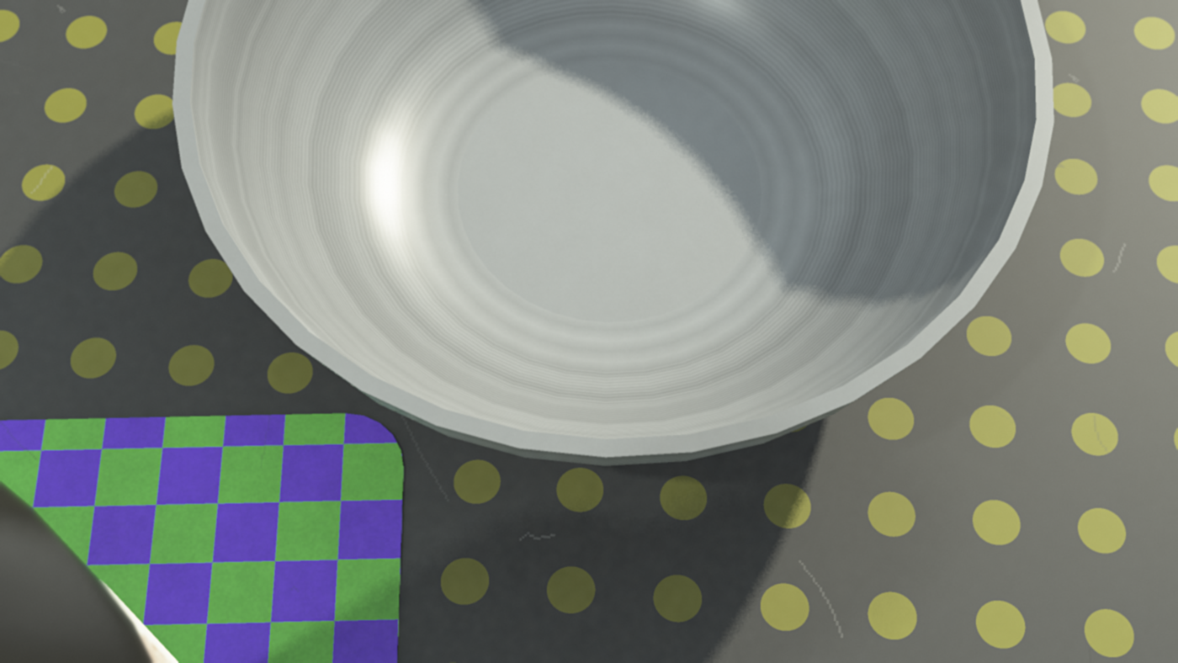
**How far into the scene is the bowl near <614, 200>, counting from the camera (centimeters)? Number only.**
30.9

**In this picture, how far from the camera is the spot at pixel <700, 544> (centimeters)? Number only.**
28.1

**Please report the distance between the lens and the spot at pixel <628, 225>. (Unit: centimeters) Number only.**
30.7

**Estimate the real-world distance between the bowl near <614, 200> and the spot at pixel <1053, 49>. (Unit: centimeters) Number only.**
10.4

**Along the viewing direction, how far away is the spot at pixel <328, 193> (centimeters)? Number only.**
29.6

